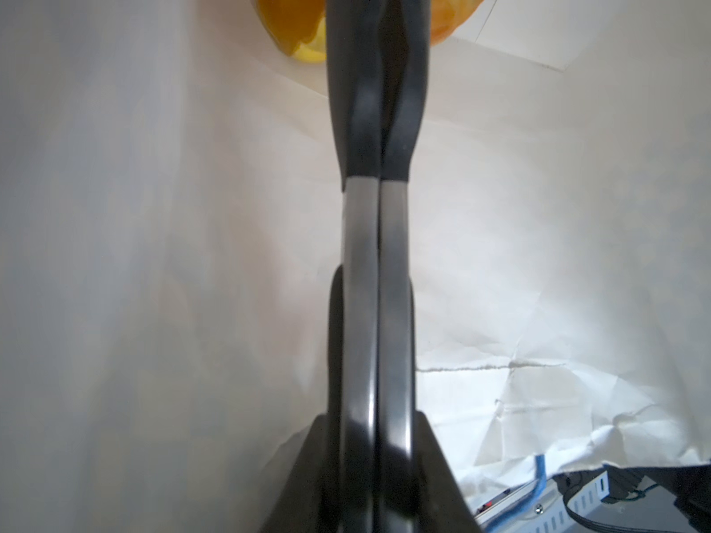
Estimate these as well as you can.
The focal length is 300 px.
Weighing the spot at pixel (83, 474) against the spot at pixel (73, 90) for camera distance, the nearer is the spot at pixel (73, 90).
Straight-line distance, the spot at pixel (130, 90) to the spot at pixel (83, 474): 9.1 inches.
Measured from the camera, the spot at pixel (314, 425) is 3.6 inches away.
Weighing the spot at pixel (553, 480) against the spot at pixel (130, 90) for camera distance, the nearer is the spot at pixel (130, 90).
The camera sees the spot at pixel (97, 53) at a depth of 6.9 inches.
The spot at pixel (73, 90) and the spot at pixel (314, 425) are 8.7 inches apart.
From the spot at pixel (553, 480) to the spot at pixel (115, 227) it is 17.7 inches.
The distance between the lens and the spot at pixel (115, 227) is 7.5 inches.
